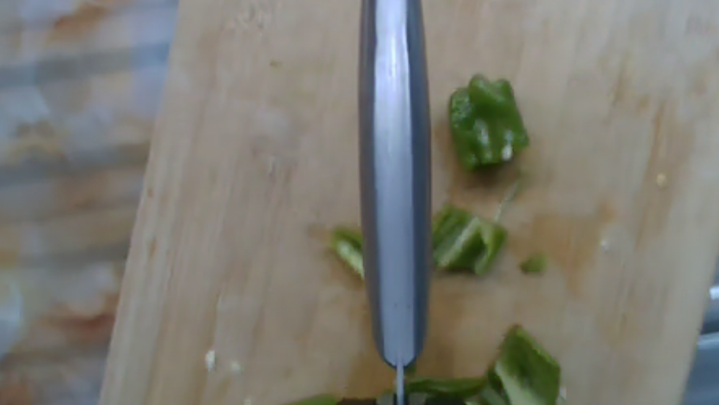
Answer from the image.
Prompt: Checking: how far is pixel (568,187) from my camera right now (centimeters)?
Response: 29.5 cm.

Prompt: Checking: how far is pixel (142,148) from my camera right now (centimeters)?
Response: 31.8 cm.

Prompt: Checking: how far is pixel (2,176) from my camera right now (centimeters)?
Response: 32.1 cm.

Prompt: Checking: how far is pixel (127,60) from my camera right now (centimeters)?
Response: 31.5 cm.

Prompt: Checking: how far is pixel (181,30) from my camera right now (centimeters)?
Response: 29.7 cm.

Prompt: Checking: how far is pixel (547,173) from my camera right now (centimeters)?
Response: 29.5 cm.

